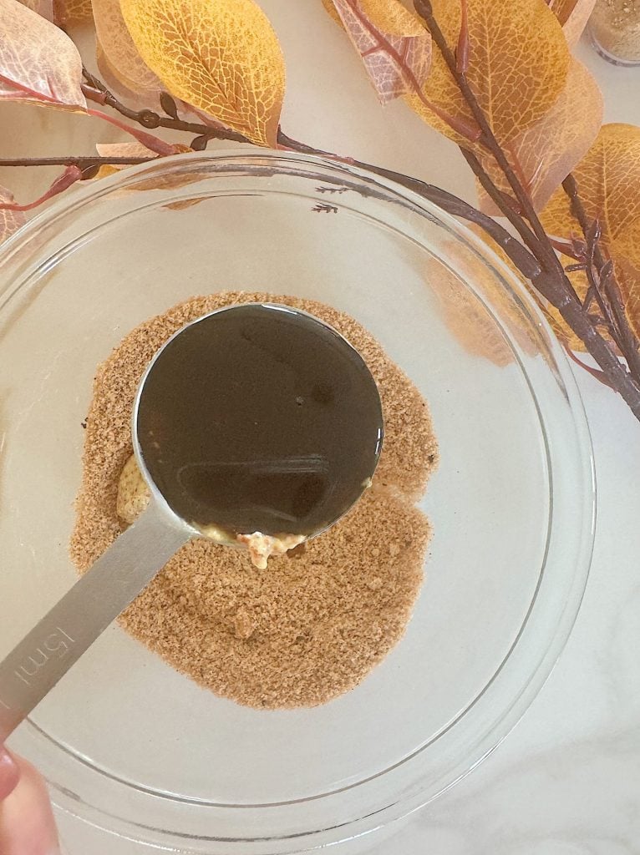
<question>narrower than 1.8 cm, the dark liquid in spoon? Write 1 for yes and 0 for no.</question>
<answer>0</answer>
